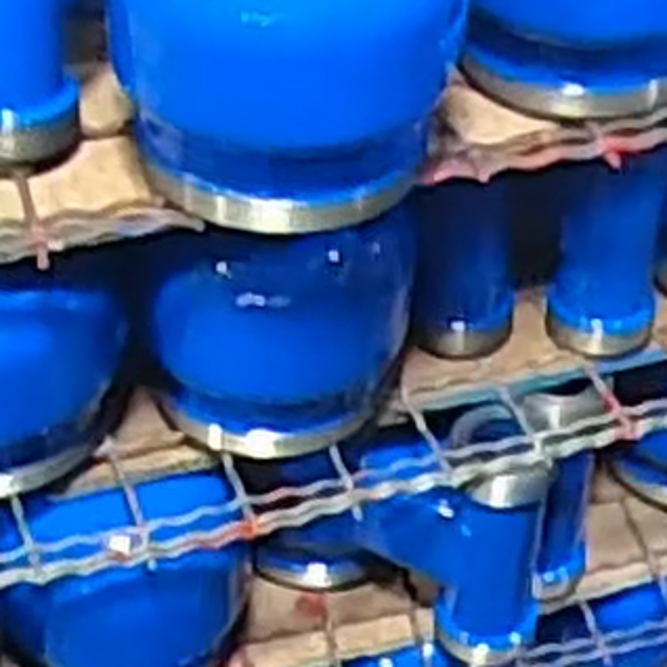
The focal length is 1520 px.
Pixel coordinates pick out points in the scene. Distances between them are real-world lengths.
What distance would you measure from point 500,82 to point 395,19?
93mm

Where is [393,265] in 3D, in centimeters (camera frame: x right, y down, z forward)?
(2.0, -2.2, 50.0)

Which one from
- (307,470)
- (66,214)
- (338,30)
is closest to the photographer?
(338,30)

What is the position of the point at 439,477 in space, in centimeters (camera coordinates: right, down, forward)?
(3.7, 5.1, 53.1)

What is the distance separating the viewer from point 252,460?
52.4 cm

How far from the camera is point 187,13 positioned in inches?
15.50

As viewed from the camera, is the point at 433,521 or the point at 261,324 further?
the point at 433,521

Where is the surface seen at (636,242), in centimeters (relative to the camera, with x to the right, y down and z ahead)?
(11.0, -3.3, 54.8)

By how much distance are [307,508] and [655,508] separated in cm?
21.5

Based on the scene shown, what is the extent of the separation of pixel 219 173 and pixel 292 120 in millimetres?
35

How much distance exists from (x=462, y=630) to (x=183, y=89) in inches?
11.30

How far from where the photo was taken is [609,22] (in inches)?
17.35

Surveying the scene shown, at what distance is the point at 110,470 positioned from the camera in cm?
52.9

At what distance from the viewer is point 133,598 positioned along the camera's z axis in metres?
0.525

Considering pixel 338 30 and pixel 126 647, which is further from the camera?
pixel 126 647

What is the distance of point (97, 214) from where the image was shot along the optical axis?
16.99 inches

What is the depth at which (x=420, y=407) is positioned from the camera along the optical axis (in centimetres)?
55.8

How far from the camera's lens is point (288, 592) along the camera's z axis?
2.062 ft

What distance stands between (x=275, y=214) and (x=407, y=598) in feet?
0.861

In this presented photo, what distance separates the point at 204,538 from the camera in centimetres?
50.4

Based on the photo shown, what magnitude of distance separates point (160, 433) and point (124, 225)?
12.7cm

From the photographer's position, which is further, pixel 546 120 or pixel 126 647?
pixel 126 647

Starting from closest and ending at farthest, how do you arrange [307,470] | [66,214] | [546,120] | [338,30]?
1. [338,30]
2. [66,214]
3. [546,120]
4. [307,470]
